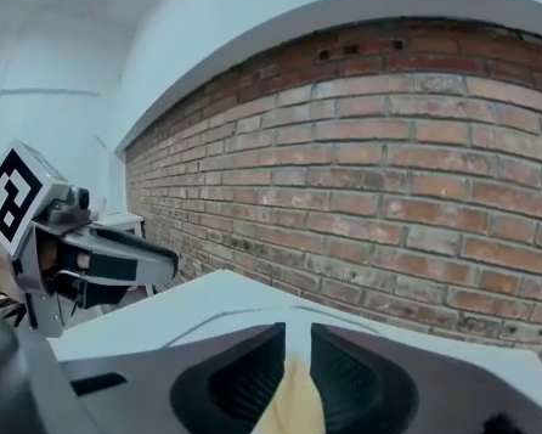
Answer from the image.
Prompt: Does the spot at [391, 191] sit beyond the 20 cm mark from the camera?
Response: yes

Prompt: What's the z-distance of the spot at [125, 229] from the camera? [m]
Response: 1.350 m

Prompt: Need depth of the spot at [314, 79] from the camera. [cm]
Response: 43.7 cm

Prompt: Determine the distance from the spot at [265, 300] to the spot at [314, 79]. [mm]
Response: 582 mm

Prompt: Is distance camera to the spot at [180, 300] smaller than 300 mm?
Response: no

